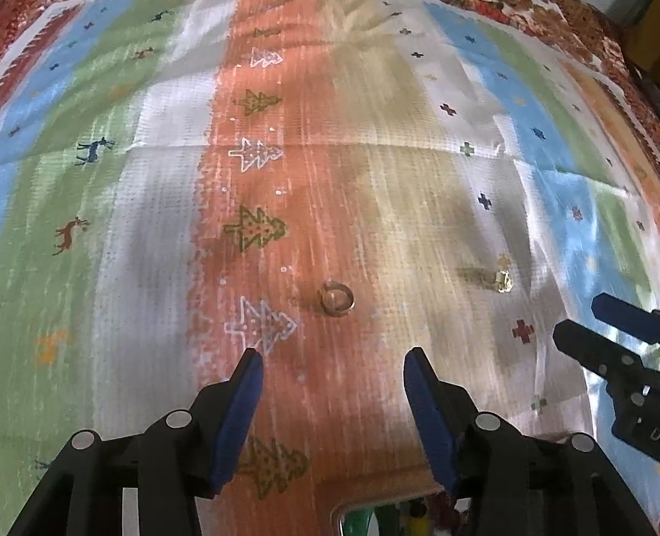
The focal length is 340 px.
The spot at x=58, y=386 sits 0.149m from the camera.
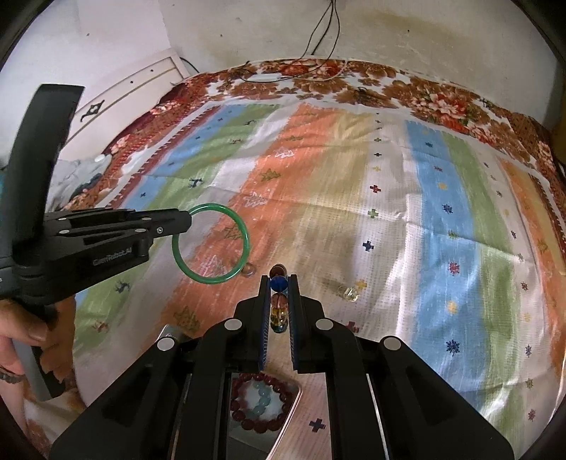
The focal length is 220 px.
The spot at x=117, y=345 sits 0.213m from the camera.
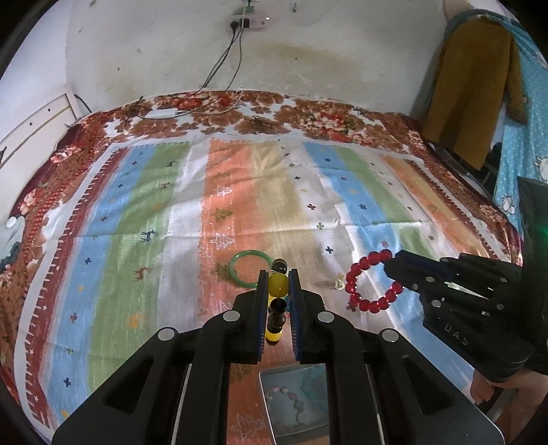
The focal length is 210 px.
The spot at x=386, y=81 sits 0.885m from the camera.
